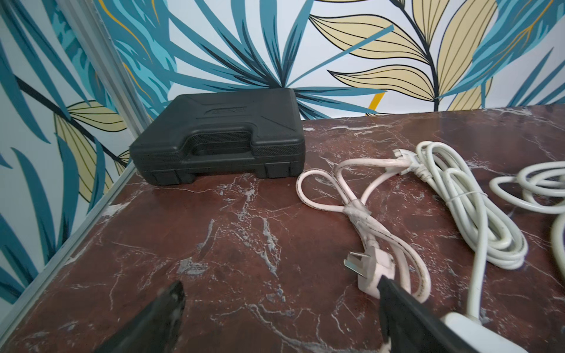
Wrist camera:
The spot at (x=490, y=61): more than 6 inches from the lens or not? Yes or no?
Yes.

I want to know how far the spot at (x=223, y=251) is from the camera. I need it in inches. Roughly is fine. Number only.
8

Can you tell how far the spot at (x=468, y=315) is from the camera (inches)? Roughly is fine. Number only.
6

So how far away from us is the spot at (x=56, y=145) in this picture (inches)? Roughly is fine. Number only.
11

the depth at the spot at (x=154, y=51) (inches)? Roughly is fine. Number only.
15

